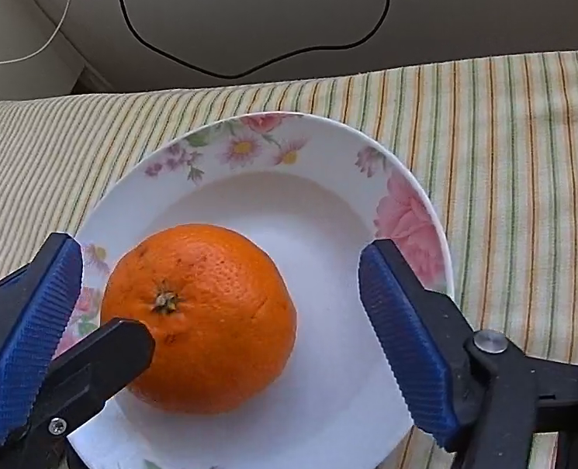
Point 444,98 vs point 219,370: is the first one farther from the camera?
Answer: yes
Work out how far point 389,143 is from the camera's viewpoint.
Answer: approx. 22.0 cm
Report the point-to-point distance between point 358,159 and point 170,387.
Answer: approx. 11.1 cm
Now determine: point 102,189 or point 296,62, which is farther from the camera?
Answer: point 296,62
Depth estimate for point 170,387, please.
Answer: approx. 15.6 cm
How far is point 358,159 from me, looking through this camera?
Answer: approx. 18.9 cm
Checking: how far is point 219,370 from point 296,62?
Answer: approx. 41.2 cm
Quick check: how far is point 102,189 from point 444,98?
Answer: approx. 20.2 cm
